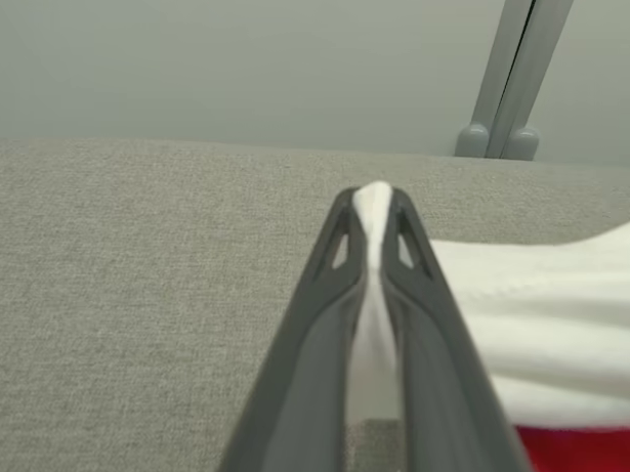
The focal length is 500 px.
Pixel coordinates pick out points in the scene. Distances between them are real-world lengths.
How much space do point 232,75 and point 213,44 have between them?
0.040 meters

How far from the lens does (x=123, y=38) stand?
545mm

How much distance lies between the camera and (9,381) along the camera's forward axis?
0.602 ft

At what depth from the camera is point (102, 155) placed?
29.4 cm

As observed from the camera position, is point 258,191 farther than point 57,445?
Yes

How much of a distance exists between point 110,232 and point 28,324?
0.179 feet

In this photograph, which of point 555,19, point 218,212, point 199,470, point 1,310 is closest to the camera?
point 199,470

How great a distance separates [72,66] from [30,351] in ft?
1.557

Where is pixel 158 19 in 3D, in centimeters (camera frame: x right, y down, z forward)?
(-16.9, -23.4, 53.1)

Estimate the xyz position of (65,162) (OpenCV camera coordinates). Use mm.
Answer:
(-138, -42, 285)

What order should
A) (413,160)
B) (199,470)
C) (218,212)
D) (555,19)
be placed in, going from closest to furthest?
(199,470) < (218,212) < (413,160) < (555,19)

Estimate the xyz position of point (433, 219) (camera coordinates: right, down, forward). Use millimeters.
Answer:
(63, -9, 262)

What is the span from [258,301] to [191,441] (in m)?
0.060

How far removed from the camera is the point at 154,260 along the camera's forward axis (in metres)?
0.229

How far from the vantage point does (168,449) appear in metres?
0.167

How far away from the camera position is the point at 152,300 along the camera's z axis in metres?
0.211

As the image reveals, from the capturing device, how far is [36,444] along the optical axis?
6.61 inches

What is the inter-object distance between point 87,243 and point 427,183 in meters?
0.181

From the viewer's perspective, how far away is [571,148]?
2.089 feet

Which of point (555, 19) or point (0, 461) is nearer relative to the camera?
point (0, 461)

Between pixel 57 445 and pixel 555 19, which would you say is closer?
pixel 57 445

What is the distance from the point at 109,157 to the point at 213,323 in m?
0.142

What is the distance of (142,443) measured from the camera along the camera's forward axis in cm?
16.9
